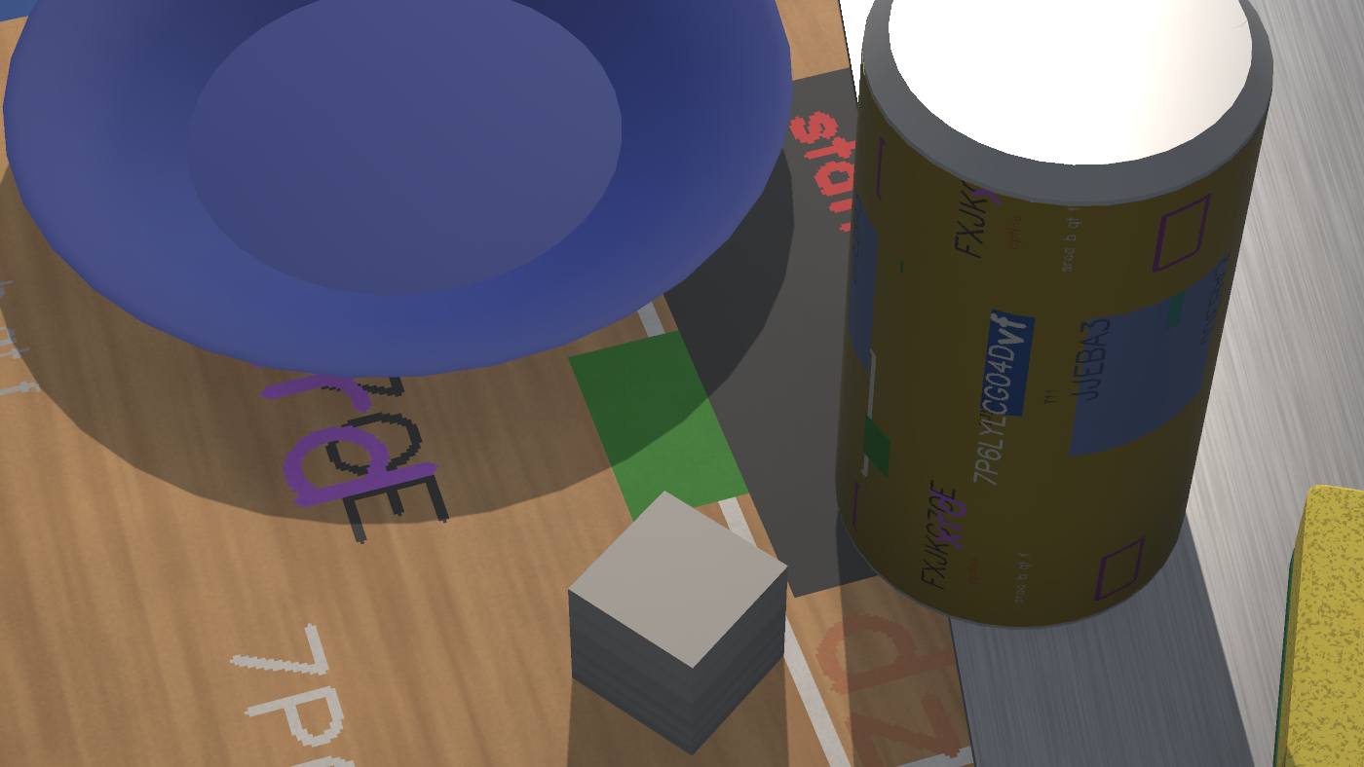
Determine whether the can @ x=1040, y=291 is located at a distance greater than 30 cm from the camera.
1: Yes
2: No
Answer: 1
Determine whether the block @ x=677, y=622 is located at a distance greater than 40 cm from the camera.
1: Yes
2: No
Answer: 1
Determine whether the plate @ x=392, y=165 is located at a distance greater than 100 cm from the camera.
1: No
2: Yes
Answer: 1
Determine whether pixel x=634, y=52 is located at a distance greater than 100 cm from the camera.
1: No
2: Yes
Answer: 1
Determine whether pixel x=1049, y=512 is located at a distance greater than 110 cm from the camera.
1: Yes
2: No
Answer: 2
